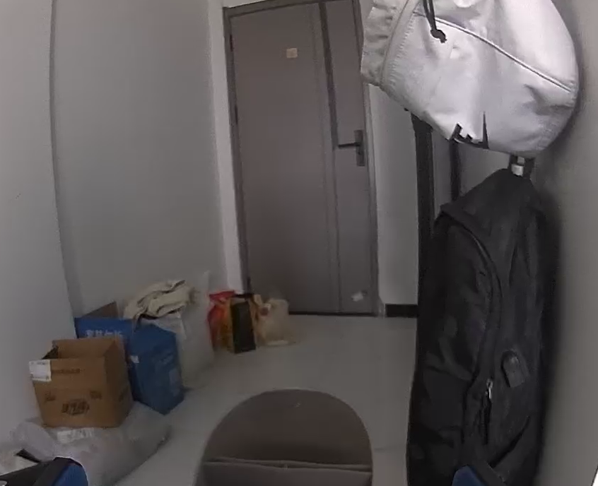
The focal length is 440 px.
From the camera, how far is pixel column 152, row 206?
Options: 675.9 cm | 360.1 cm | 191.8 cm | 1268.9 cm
191.8 cm
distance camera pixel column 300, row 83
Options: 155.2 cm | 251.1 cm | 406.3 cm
251.1 cm
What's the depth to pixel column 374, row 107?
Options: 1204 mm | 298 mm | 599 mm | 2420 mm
2420 mm
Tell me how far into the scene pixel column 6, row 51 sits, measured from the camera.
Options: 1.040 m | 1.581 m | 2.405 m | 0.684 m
1.040 m
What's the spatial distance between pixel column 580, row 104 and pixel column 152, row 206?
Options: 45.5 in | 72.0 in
72.0 in
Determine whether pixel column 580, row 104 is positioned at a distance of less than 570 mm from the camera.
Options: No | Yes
Yes
